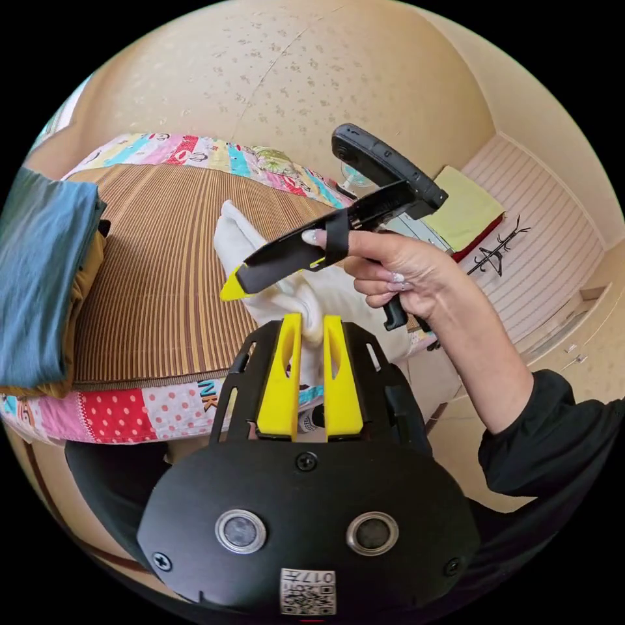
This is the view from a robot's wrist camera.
**Question:** camera to the spot at (368, 397) distance pls
In m, please.
**Answer:** 0.072

**Question:** Answer this for the image: the spot at (312, 423) closer to the camera than the spot at (256, 444)? Answer yes or no.
**Answer:** No

**Question:** Distance of the spot at (354, 461) from the lens? In m, please.
**Answer:** 0.045

**Question:** The spot at (312, 423) to the spot at (316, 168), how far? In m, please.
**Answer:** 2.002

